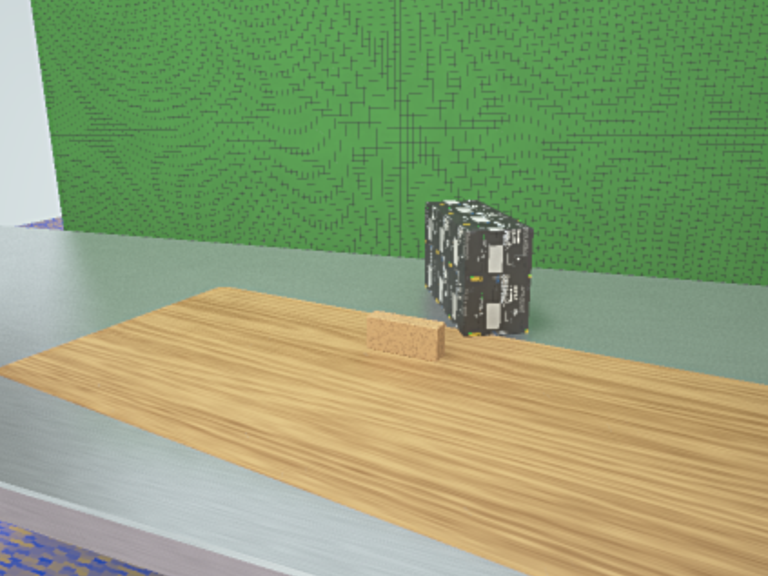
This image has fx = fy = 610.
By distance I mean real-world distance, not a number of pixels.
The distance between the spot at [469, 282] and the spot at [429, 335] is 7.4cm.
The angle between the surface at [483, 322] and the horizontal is 90 degrees.
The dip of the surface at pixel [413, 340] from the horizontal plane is 90 degrees.
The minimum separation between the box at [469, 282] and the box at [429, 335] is 4.7cm.
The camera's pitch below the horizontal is 17 degrees.
